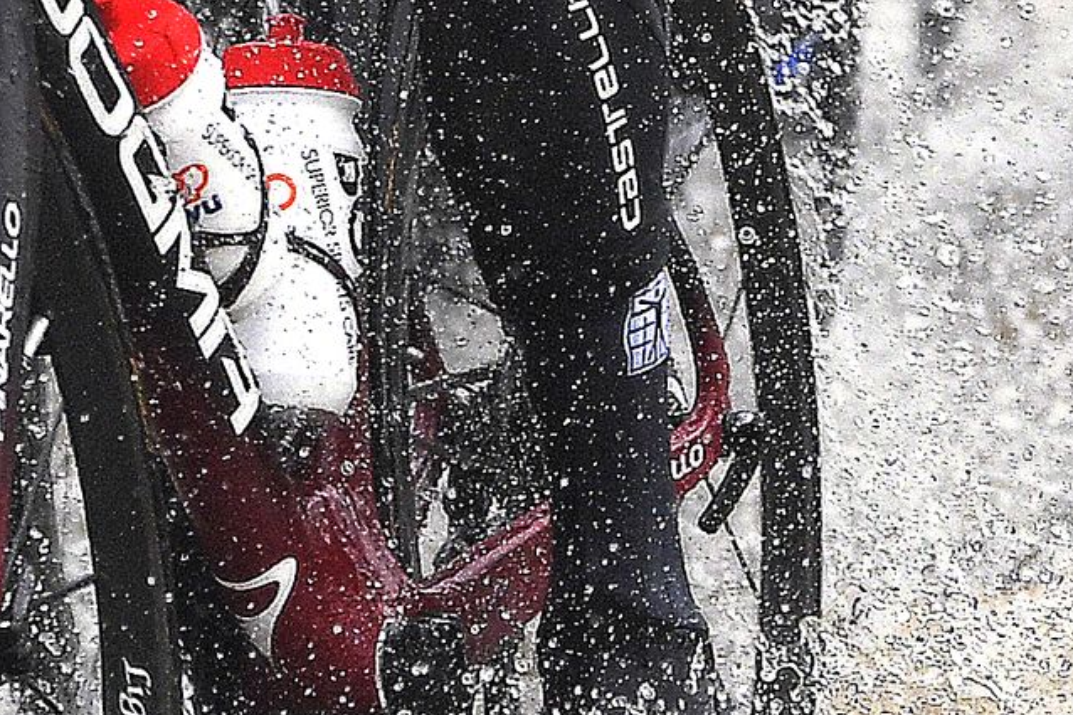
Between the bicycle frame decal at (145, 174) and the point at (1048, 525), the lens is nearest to the bicycle frame decal at (145, 174).
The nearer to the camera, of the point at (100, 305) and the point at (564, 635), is the point at (100, 305).
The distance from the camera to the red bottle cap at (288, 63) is 193 cm.
